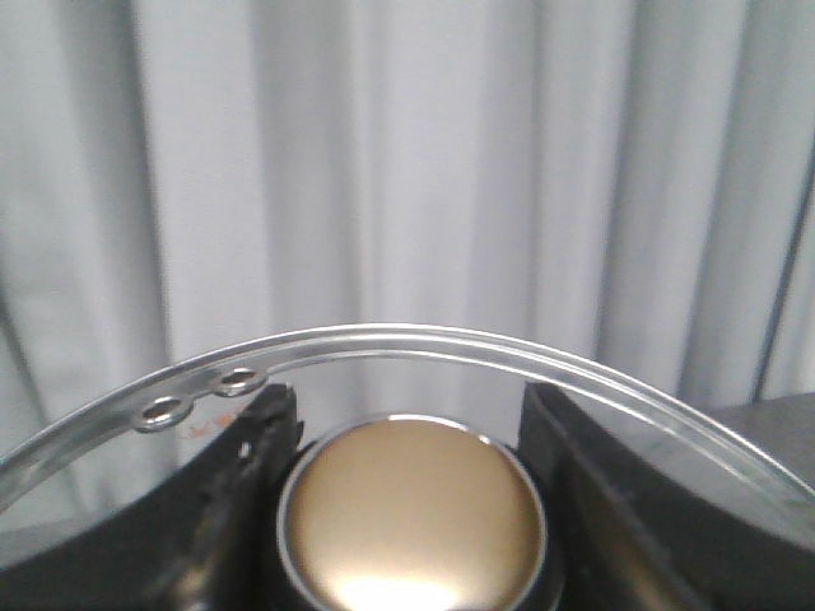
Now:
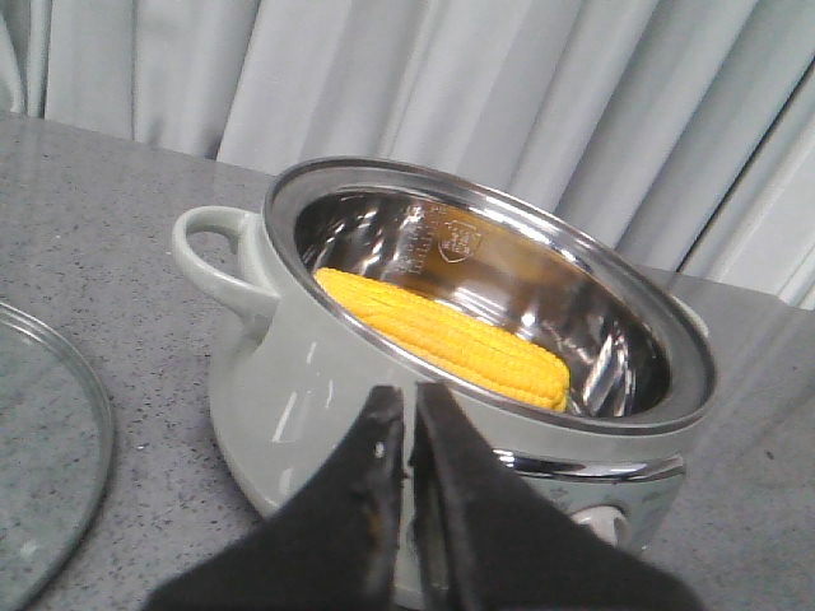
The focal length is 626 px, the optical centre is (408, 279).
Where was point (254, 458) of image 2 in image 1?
out of view
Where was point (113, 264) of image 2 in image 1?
out of view
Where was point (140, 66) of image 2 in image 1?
[52, 420]
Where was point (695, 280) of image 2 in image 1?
[780, 402]
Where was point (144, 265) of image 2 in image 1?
out of view
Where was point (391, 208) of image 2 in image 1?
out of view
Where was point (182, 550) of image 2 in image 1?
out of view
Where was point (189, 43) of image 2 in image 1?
[98, 379]
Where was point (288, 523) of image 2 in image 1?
on the gripper
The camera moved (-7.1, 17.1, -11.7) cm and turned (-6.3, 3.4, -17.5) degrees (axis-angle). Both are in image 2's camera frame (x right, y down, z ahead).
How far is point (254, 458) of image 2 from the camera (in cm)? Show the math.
In image 1: out of view, so can't triangulate
Depth ≈ 27.7 cm
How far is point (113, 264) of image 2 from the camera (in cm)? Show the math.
In image 1: out of view, so can't triangulate
Depth ≈ 44.9 cm
